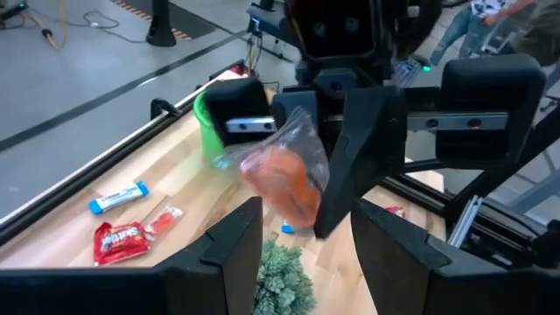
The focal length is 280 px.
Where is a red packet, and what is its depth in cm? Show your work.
Position in the image: (121, 243)
Opposite edges: (121, 226), (121, 260)
Apparent size = 260 - 226 = 34 px
Real size: about 5.5 cm
Distance = focal length * real size / apparent size = 280 * 5.5 / 34 = 45.3 cm
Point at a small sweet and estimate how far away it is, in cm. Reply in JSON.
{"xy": [103, 204], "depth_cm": 49.6}
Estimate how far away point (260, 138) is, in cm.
20.5
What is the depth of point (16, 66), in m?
1.897
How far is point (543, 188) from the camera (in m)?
2.008
